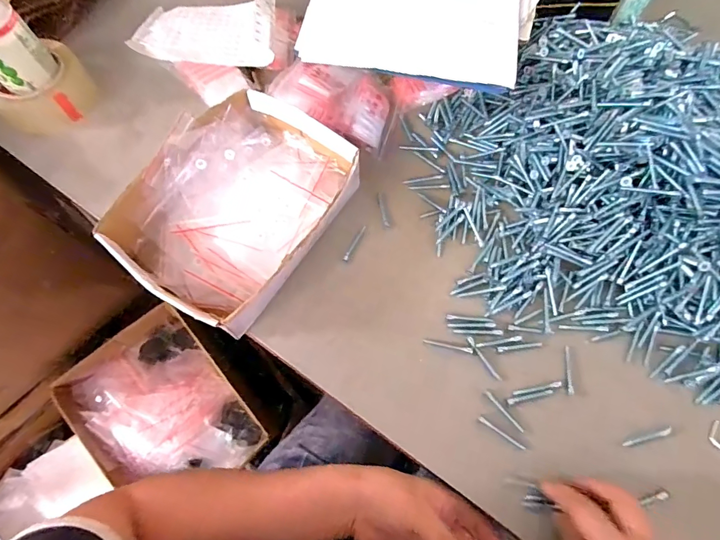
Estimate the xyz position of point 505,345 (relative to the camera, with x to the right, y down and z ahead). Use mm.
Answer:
(146, 76, 404)

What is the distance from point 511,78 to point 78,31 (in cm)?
59.2

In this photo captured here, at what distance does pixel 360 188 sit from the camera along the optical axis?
0.47m

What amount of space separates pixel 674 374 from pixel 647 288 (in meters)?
0.09

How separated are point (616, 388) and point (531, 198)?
0.21 metres

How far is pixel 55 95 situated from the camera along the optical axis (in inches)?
18.38

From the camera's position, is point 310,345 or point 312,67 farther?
point 312,67

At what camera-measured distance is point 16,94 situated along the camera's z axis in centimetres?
46.5

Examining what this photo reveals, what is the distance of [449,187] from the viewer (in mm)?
473

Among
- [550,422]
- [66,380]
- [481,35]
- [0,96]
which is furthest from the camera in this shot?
[66,380]

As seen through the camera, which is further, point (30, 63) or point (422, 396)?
point (30, 63)

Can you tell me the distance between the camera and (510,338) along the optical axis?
0.41 metres

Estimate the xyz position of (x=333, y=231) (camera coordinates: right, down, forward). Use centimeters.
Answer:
(-2.9, -4.2, 44.4)

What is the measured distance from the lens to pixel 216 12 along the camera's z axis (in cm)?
55.2

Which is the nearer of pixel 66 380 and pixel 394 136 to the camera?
pixel 394 136

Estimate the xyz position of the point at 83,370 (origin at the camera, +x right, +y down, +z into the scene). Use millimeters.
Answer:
(-494, 179, 718)

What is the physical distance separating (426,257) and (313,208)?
0.441 feet

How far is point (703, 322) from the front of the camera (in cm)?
39.2

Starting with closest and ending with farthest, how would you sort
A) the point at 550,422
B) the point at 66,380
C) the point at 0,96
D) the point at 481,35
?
the point at 550,422 → the point at 481,35 → the point at 0,96 → the point at 66,380

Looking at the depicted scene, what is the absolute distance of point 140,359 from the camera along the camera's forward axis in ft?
2.44

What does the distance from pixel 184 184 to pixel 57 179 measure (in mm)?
203

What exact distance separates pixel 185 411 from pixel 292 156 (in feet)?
1.67

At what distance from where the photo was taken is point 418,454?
373mm
